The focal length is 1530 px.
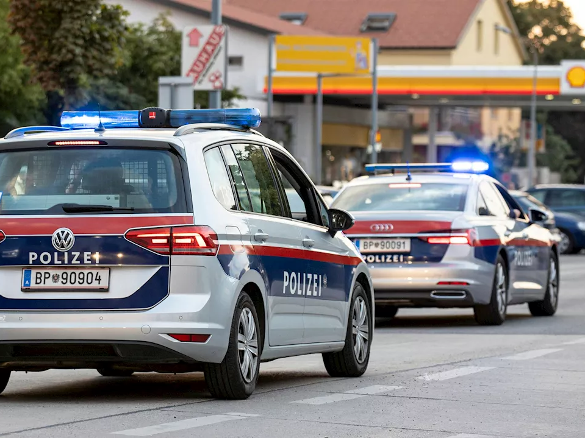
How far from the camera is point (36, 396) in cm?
919

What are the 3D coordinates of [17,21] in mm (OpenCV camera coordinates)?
(-4642, -3335, 25812)

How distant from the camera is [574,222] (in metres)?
38.7

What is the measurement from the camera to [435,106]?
74390 mm

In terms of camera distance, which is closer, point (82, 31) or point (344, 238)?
point (344, 238)

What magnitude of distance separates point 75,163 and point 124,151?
0.93 ft

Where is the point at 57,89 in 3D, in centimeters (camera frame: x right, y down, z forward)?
(-411, -227, 2671)

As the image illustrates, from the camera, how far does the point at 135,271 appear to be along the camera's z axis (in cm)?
841

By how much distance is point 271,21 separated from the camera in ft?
245

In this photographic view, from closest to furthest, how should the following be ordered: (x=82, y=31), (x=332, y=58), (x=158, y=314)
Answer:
1. (x=158, y=314)
2. (x=82, y=31)
3. (x=332, y=58)

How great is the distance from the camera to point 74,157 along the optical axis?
8.68 metres

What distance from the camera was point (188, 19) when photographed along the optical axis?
65.0 metres

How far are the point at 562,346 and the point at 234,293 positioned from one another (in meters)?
5.75

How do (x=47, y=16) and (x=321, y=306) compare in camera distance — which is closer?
(x=321, y=306)

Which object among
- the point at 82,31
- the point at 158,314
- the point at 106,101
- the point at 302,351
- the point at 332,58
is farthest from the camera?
the point at 332,58

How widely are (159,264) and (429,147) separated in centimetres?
6965

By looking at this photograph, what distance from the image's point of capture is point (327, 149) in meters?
72.5

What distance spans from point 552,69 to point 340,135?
43.6 feet

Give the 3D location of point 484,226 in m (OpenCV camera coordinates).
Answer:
(1.98, 0.08, 15.80)

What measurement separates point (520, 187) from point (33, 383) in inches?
2775

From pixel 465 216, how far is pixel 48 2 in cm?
1187

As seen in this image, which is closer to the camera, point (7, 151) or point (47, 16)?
point (7, 151)

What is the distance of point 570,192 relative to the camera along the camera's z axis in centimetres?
4024
